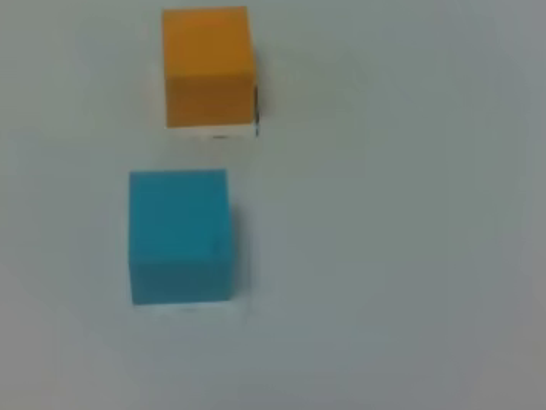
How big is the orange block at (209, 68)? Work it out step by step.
Real span ≈ 5.4 cm
Opposite edges: (206, 8), (212, 124)
Span in the image = √((212 - 206)² + (124 - 8)²) = 116 px
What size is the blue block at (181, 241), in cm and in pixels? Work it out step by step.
Real span ≈ 5.3 cm
Opposite edges: (181, 172), (181, 303)
Span in the image = 303 - 172 = 131 px
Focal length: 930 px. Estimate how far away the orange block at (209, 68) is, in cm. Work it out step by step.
Distance = focal length × real span / span in the image = 930 × 5.4 / 116 = 43.3 cm
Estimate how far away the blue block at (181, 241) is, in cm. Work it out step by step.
Distance = focal length × real span / span in the image = 930 × 5.3 / 131 = 37.6 cm
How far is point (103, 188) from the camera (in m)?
0.42
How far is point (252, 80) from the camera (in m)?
0.42
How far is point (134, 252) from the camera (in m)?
0.36
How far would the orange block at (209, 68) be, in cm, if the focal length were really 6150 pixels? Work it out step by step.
Distance = focal length × real span / span in the image = 6150 × 5.4 / 116 = 286.3 cm
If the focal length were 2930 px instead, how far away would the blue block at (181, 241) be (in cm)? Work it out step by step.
Distance = focal length × real span / span in the image = 2930 × 5.3 / 131 = 118.5 cm
